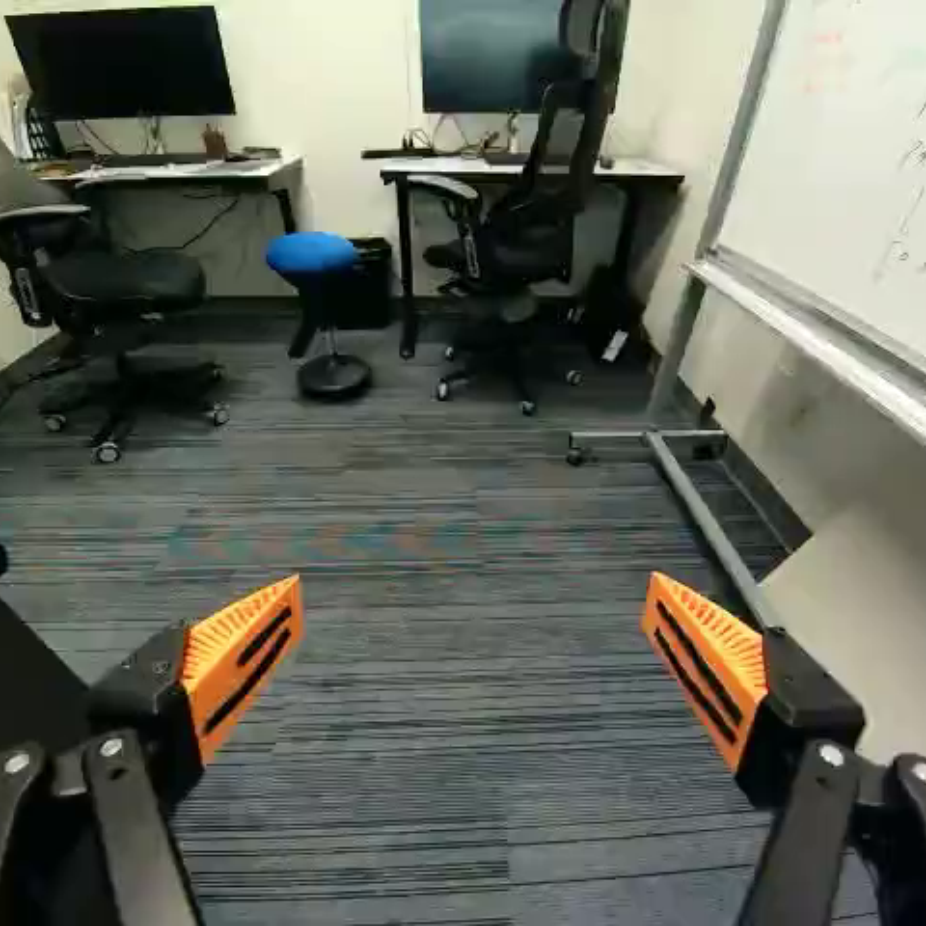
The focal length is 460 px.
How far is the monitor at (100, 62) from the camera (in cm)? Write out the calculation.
Physical size ≈ 82.5 cm
Opposite edges: (23, 65), (224, 59)
Size in the image = sqrt((224 - 23)^2 + (65 - 59)^2) = 201 px
Distance from the camera = focal length * physical size / size in the image = 460 * 82.5 / 201 = 188.8 cm
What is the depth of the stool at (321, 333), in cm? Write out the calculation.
Physical size ≈ 62.6 cm
Opposite edges: (309, 231), (329, 400)
Size in the image = sqrt((329 - 309)^2 + (400 - 231)^2) = 170 px
Distance from the camera = focal length * physical size / size in the image = 460 * 62.6 / 170 = 169.4 cm
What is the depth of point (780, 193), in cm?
95.9
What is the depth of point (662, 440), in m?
1.570
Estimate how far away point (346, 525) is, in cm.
142.0
